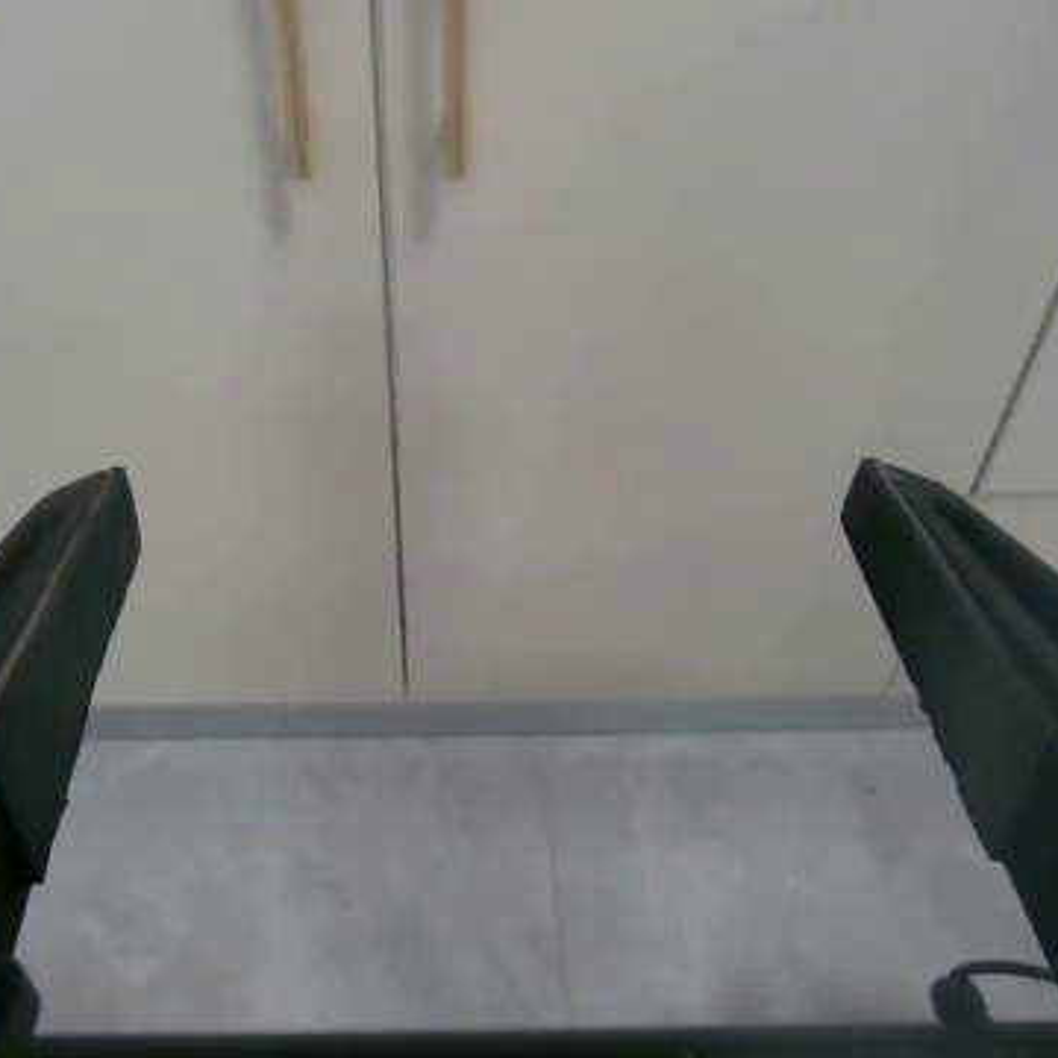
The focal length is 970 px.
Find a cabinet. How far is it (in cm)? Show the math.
Position in the image: (665, 354)
Edge pixels: (398, 348), (1027, 348)
Apparent size = 1027 - 398 = 629 px
Real size ~ 39.5 cm
Depth = focal length * real size / apparent size = 970 * 39.5 / 629 = 60.9 cm
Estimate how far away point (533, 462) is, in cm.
65.2
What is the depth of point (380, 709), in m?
0.889
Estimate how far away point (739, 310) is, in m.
0.581
